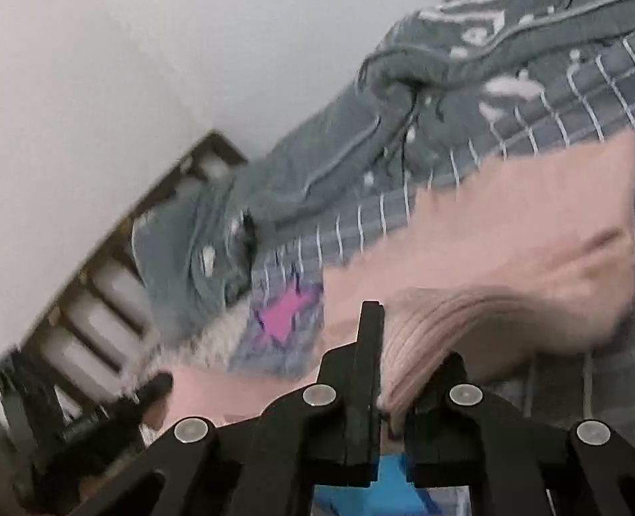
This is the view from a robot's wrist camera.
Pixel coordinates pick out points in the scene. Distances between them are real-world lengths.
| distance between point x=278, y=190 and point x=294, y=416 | 29.0 inches |
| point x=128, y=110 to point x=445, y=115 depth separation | 27.6 inches |
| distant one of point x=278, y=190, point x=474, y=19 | point x=278, y=190 |
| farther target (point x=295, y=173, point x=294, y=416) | point x=295, y=173 |
